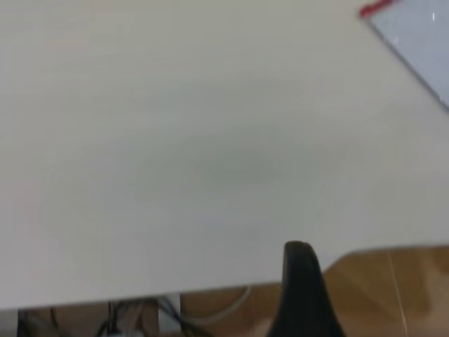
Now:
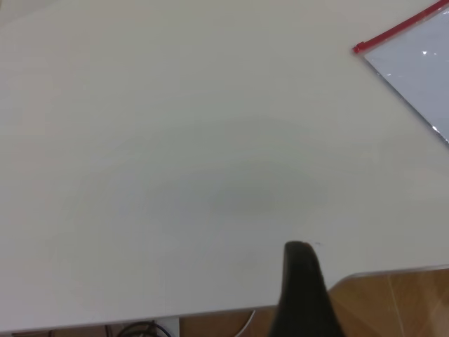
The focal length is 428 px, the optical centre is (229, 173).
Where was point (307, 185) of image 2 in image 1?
[308, 158]
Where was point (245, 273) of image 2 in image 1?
[243, 248]
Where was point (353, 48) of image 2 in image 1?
[360, 12]
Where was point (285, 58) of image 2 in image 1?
[286, 22]
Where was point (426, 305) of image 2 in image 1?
[422, 273]
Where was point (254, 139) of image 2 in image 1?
[253, 109]
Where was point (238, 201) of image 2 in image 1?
[236, 175]
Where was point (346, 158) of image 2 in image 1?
[348, 129]
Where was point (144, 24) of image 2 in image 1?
out of view
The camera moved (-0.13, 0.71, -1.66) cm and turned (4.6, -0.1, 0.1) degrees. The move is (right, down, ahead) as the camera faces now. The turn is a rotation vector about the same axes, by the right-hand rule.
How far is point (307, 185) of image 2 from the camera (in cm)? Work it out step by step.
Match in image 1: (308, 158)
Lens distortion: small
Corrected for the turn = (308, 158) rotated by (-4.6, 0.1, -0.1) degrees = (309, 192)
Shift in y = 192 - 185 = 7 px, too small to triangulate
Depth ≈ 48.7 cm
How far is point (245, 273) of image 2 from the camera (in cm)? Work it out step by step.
Match in image 1: (243, 248)
Lens distortion: small
Corrected for the turn = (243, 248) rotated by (-4.6, 0.1, -0.1) degrees = (244, 284)
Shift in y = 284 - 273 = 11 px
Pixels from centre = 284 - 173 = 111 px
Depth = (focal length × move down - pixels from centre × move ahead) / shift = (428 × 0.71 - 111 × (-1.66)) / 11 = (303.88 - (-184.26)) / 11 = 488.14 / 11 = 44.4 cm
